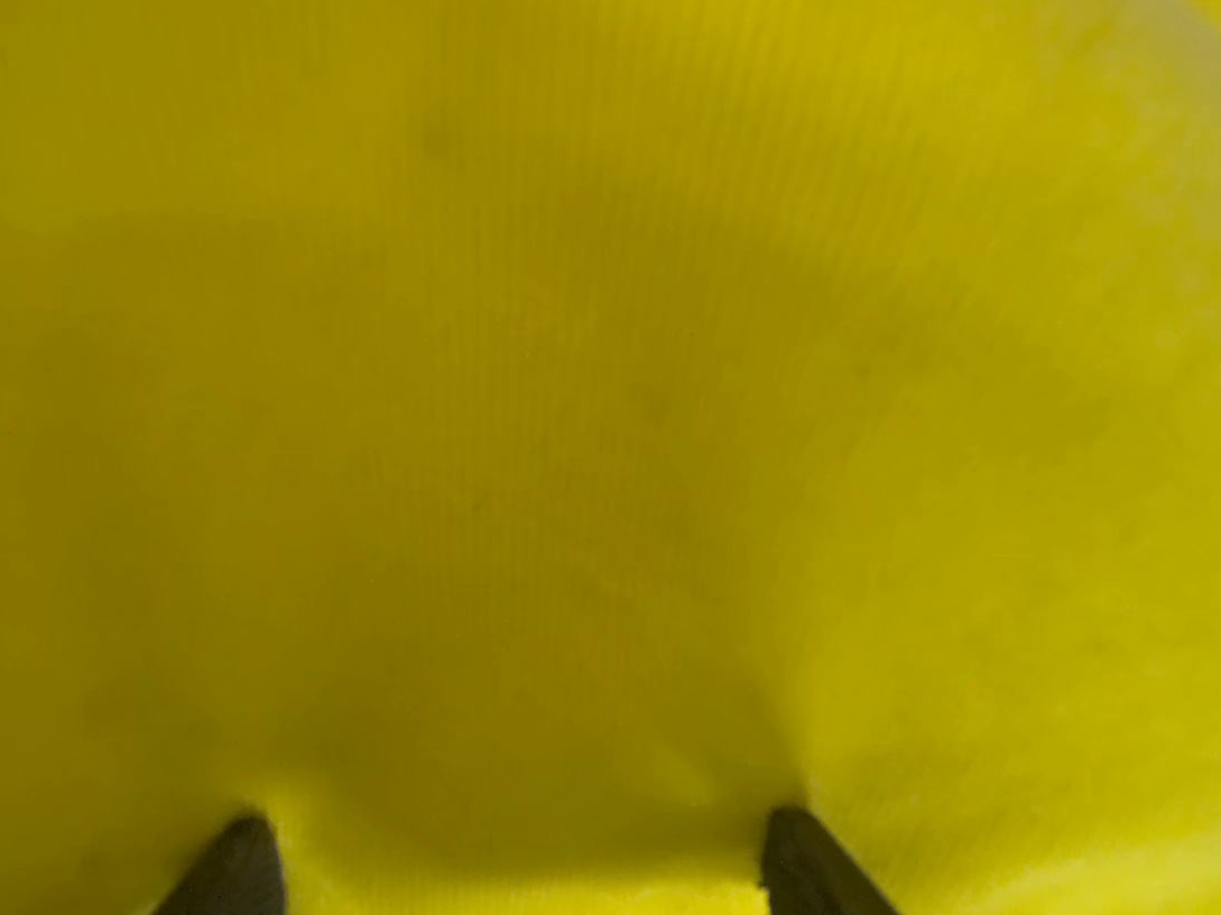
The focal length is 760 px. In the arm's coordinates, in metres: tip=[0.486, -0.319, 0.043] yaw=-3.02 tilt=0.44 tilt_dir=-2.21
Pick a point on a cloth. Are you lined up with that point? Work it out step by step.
Cloth: pixel (510, 325)
Spot straight below the gripper: (492, 846)
Offset right in the picture: about 0.002 m
Offset up in the picture: about 0.062 m
Picture right, in the arm's axes = (cos(yaw), sin(yaw)) = (cos(-3.02), sin(-3.02)) = (-0.993, -0.121)
Picture up, in the arm's axes = (-sin(yaw), cos(yaw)) = (0.121, -0.993)
Move = offset right * picture right + offset up * picture up = 0.002 * (-0.993, -0.121) + 0.062 * (0.121, -0.993) = (0.006, -0.062) m
Target = tip + move = (0.486, -0.319) + (0.006, -0.062) = (0.492, -0.381) m
Distance to move = sqrt(0.006^2 + (-0.062)^2) = 0.062 m
Lined up (within 0.02 m)? 0.062 >= 0.02, so no
